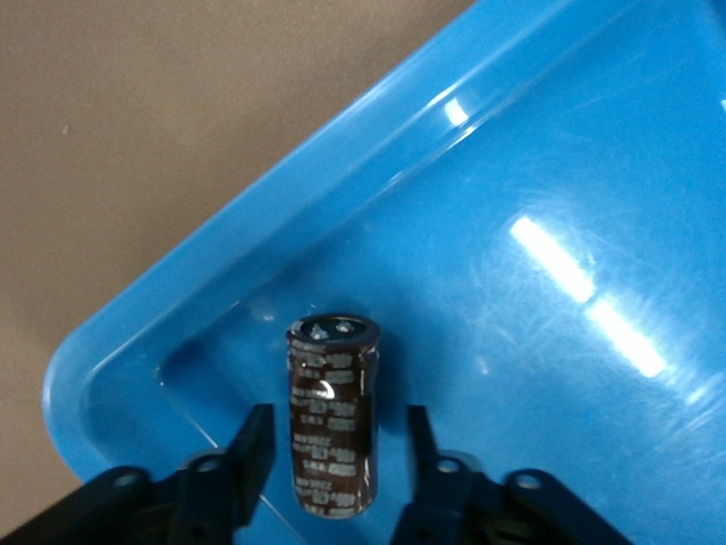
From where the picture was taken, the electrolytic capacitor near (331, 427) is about 13.3 cm away.
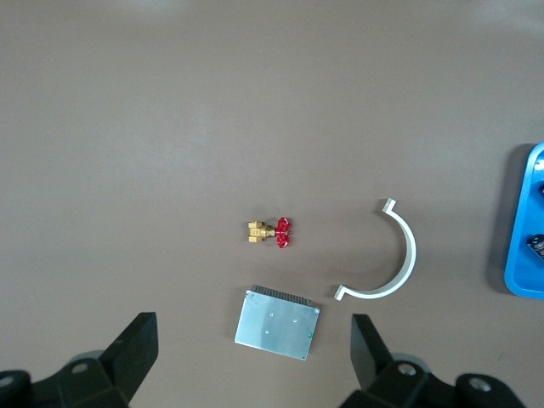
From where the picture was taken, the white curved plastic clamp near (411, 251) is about 55.8 cm away.
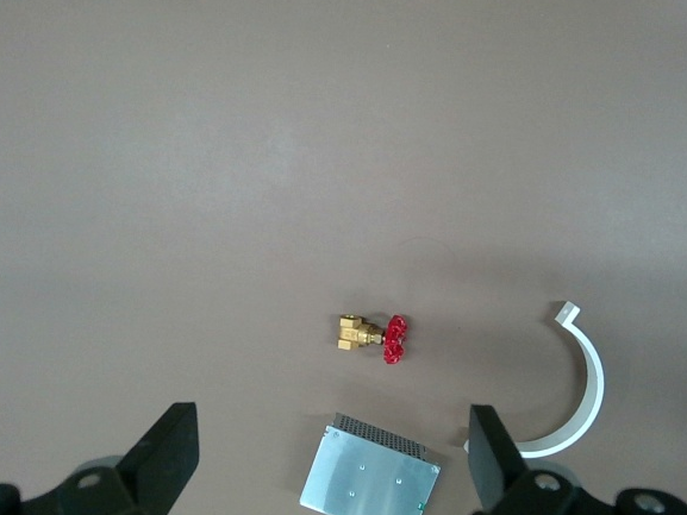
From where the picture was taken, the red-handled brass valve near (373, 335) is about 49.6 cm away.
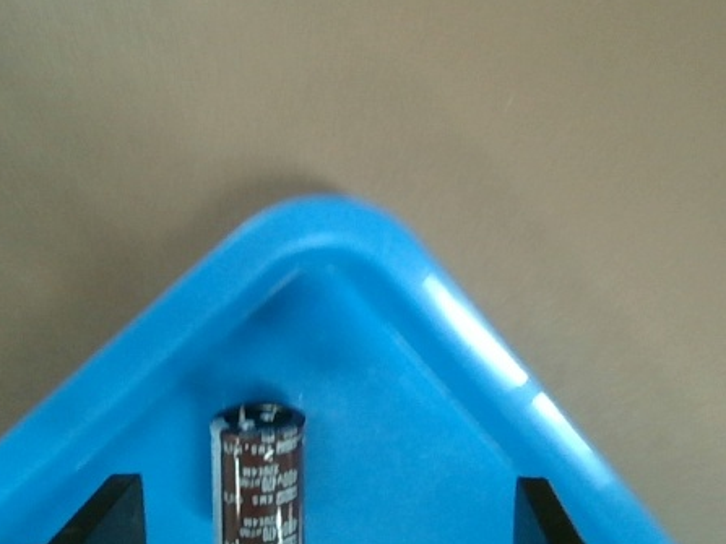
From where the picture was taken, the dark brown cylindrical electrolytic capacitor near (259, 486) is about 19.4 cm away.
